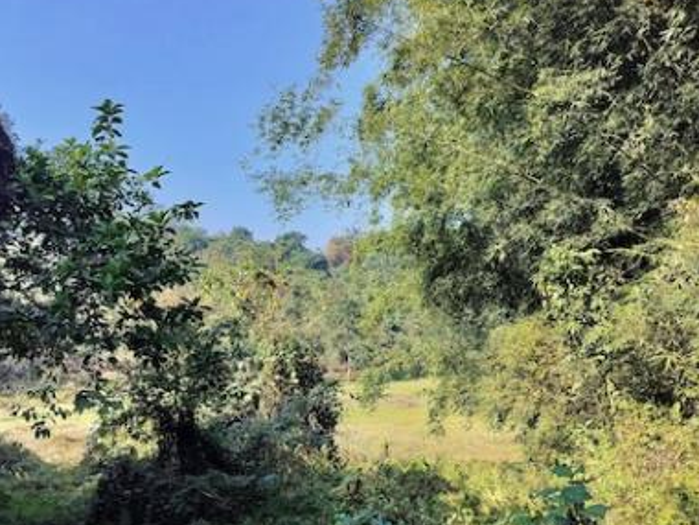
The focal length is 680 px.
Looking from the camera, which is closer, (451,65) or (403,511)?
(403,511)

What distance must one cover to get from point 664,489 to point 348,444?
18.9ft

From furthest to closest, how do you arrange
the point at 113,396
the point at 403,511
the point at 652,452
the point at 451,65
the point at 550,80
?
the point at 451,65
the point at 550,80
the point at 113,396
the point at 652,452
the point at 403,511

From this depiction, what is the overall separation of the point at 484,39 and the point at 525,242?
242cm

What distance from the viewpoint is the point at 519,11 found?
7.67 metres

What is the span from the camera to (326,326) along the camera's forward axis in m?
20.3

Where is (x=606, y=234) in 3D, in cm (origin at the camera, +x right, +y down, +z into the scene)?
(265, -28, 726)

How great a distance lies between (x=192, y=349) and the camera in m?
5.90

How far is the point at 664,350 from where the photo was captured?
612 cm

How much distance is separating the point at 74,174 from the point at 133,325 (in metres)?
1.25

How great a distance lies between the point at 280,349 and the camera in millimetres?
9091

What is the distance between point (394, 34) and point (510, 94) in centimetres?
213

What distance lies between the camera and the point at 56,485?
712cm

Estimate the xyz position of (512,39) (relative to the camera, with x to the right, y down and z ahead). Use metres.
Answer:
(1.81, -2.48, 7.91)

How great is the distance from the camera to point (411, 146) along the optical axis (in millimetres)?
8887

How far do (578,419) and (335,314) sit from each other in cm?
1411

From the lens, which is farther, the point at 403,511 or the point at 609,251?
the point at 609,251

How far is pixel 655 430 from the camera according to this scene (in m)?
5.24

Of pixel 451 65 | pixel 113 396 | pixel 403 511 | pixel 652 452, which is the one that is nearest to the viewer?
pixel 403 511

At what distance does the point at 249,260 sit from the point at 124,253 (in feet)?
21.0

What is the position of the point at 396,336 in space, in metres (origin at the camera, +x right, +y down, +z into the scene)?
(0.77, 1.24, 11.43)

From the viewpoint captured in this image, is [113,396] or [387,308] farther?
[387,308]

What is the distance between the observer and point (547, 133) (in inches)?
284
